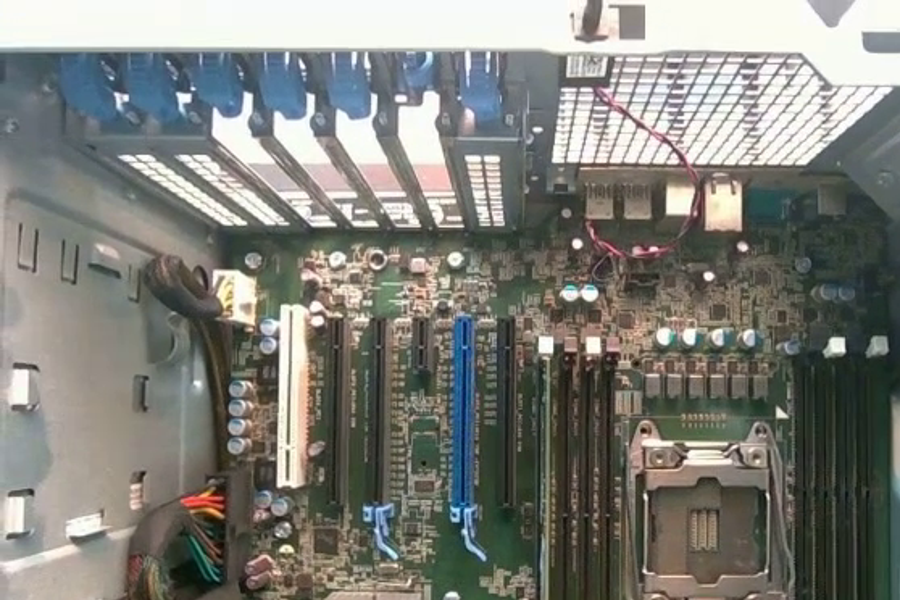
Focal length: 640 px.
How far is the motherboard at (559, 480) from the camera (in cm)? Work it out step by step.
Actual size ≈ 30.7 cm
Edge pixels: (256, 486), (886, 474)
Size in the image = √((886 - 256)² + (486 - 474)²) = 630 px
Depth = focal length × actual size / size in the image = 640 × 30.7 / 630 = 31.2 cm
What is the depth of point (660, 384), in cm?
30.4
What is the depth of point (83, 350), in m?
0.218
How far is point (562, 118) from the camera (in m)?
0.236
